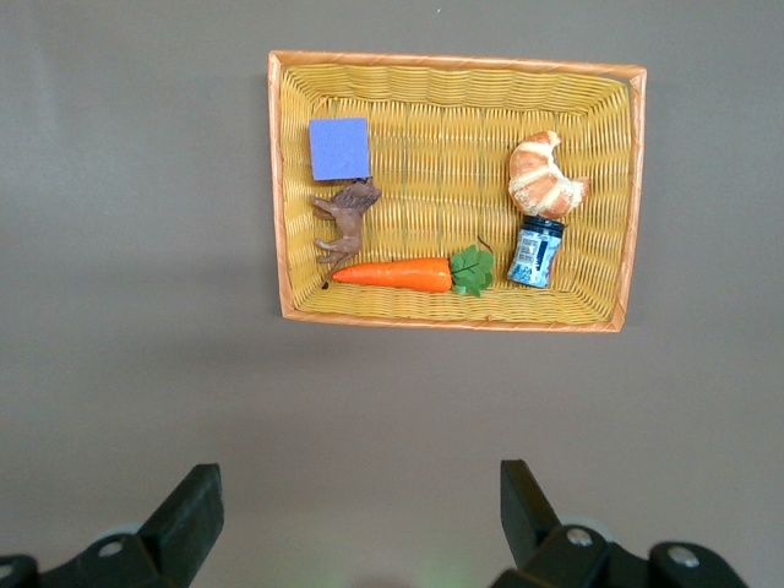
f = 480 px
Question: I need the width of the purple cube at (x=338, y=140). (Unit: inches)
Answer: 2.3in

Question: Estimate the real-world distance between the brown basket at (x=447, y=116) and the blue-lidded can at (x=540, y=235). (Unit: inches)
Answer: 6.9in

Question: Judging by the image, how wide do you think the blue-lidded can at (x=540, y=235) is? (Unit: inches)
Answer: 1.7in

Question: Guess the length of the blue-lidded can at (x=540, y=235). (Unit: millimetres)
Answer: 78mm

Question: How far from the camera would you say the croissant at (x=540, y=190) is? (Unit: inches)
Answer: 20.6in

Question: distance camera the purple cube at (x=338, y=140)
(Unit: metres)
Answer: 0.493m

